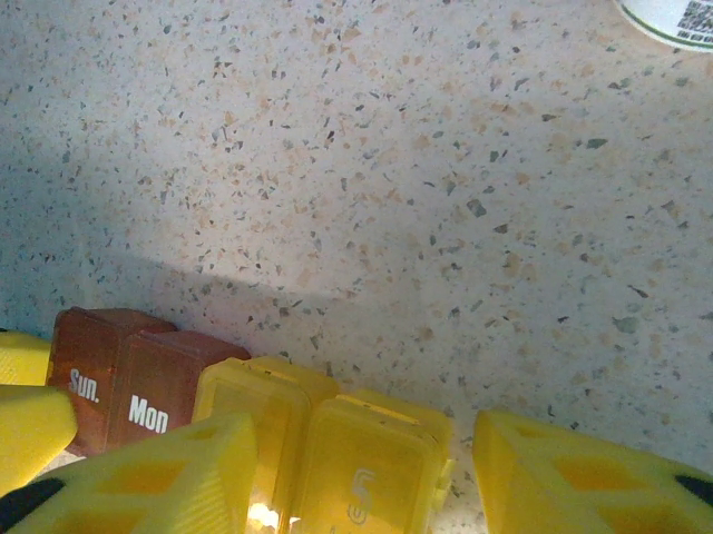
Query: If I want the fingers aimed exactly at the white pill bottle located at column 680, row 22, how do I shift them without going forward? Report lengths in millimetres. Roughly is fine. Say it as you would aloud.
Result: right fifty-eight millimetres / up seventy-eight millimetres
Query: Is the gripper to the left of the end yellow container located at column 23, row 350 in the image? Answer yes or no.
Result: no
